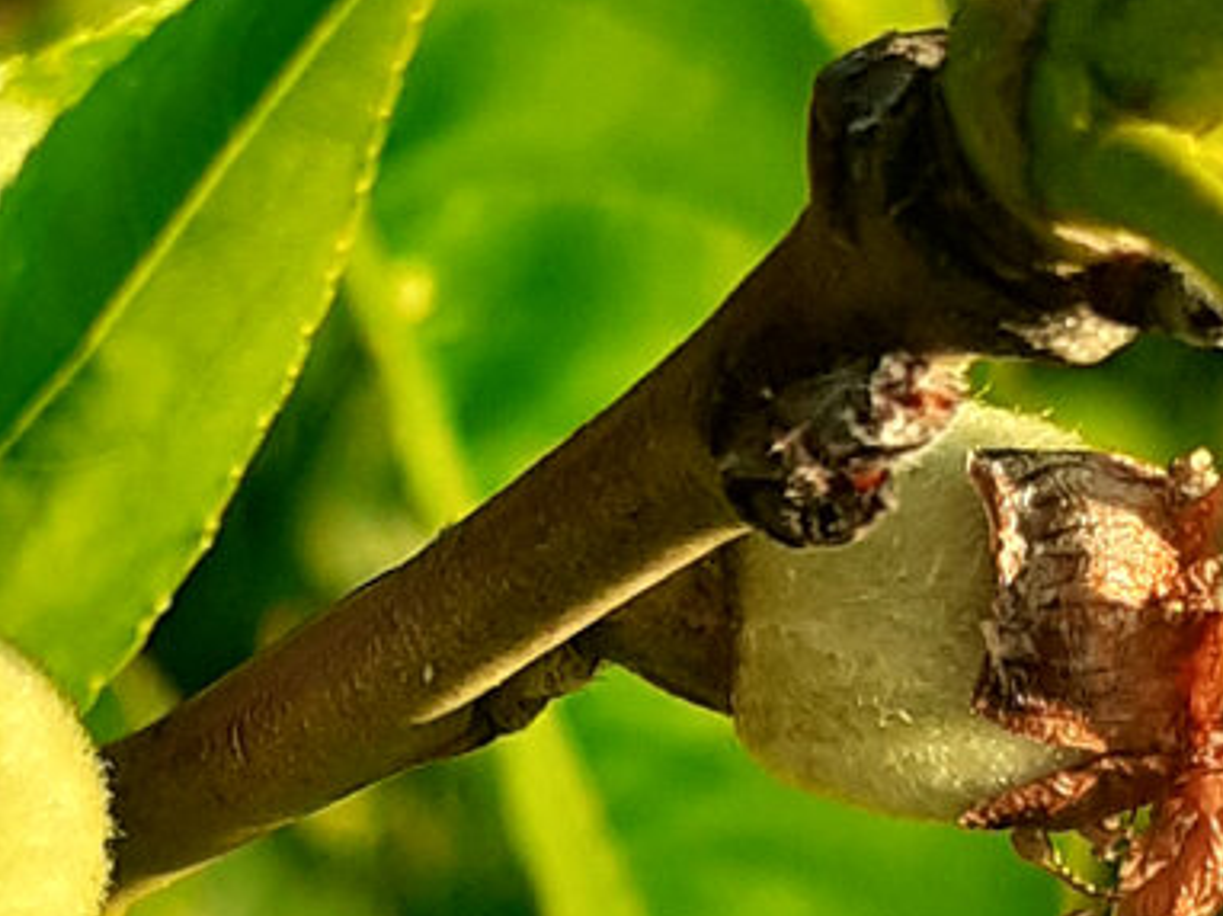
Give me the depth of the dark green leaf @ column 491, row 357. About 203 mm.
How far away does the reddish brown husk @ column 1128, row 687 sit from the point where this was shot? About 138 mm.
Work out how far the surface at column 709, row 635 is from the camera's viewpoint. About 142 mm.
Need depth of the brown woody stem @ column 529, row 571 from the camera. About 139 mm.
Am I right that the surface at column 40, row 472 is closer to the camera than the surface at column 728, row 33, or not? Yes.
What distance is the surface at column 971, row 703 from the camera at? About 137 mm.
Estimate the distance that separates the reddish brown husk @ column 1128, row 687 and the dark green leaf @ column 491, row 357. About 67 mm.
how far between the brown woody stem @ column 529, row 571 and the surface at column 971, row 703 About 12 mm.
